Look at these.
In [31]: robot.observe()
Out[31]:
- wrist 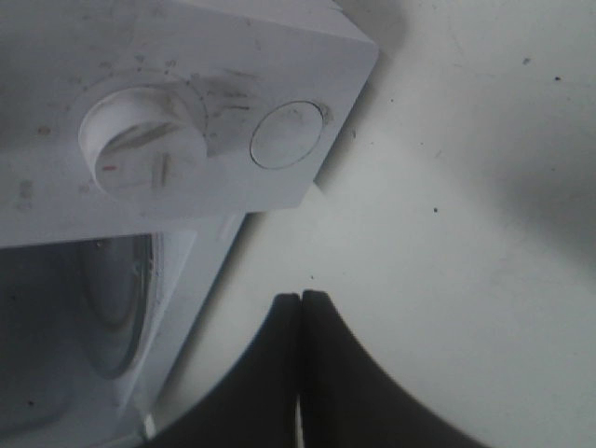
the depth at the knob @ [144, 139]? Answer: 14.2 centimetres
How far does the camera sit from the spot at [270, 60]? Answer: 16.7 centimetres
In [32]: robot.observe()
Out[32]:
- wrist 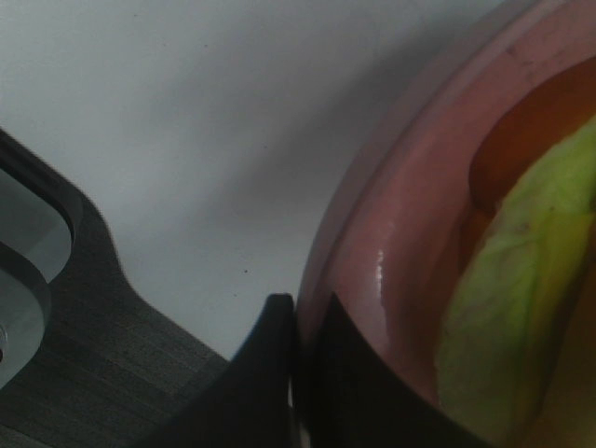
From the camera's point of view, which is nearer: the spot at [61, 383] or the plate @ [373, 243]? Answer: The plate @ [373, 243]
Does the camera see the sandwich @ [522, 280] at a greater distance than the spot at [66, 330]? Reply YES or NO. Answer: NO
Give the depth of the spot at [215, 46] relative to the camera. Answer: 20.7 centimetres
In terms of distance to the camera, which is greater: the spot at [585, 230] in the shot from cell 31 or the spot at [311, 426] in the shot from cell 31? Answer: The spot at [585, 230] in the shot from cell 31
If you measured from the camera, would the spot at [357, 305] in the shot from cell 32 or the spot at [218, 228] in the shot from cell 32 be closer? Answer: The spot at [357, 305] in the shot from cell 32
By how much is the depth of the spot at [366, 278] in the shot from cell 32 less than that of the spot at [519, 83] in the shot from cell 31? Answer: 4.6 centimetres
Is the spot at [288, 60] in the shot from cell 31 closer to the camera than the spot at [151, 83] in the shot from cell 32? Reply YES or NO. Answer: YES
